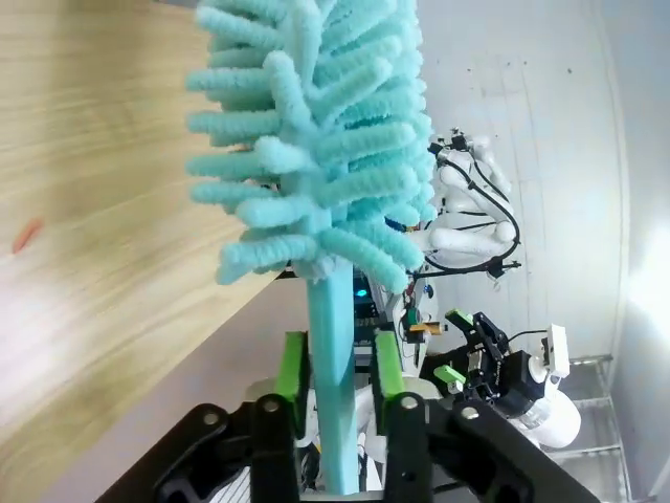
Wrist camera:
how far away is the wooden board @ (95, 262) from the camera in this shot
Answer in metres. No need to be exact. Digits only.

0.14

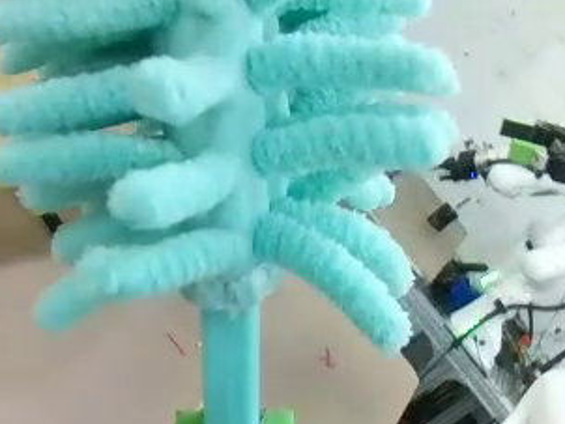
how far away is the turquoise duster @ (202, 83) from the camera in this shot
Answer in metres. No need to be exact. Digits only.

0.09

